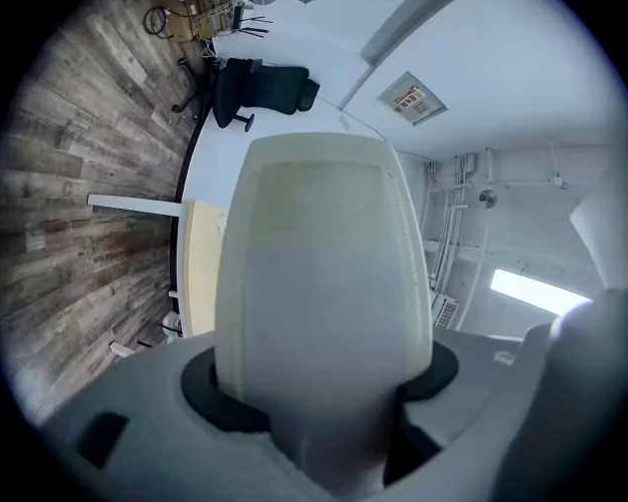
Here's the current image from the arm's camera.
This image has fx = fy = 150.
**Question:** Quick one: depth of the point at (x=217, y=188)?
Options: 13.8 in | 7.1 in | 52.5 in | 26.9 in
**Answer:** 52.5 in

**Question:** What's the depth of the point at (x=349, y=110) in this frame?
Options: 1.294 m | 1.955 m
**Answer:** 1.294 m

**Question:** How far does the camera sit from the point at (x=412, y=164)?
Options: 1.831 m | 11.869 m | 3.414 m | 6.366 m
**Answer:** 1.831 m

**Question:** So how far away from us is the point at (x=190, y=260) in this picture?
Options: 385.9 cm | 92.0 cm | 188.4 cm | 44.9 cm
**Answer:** 44.9 cm

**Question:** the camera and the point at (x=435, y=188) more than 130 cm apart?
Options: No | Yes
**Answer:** Yes

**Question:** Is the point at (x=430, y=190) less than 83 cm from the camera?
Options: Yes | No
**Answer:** No

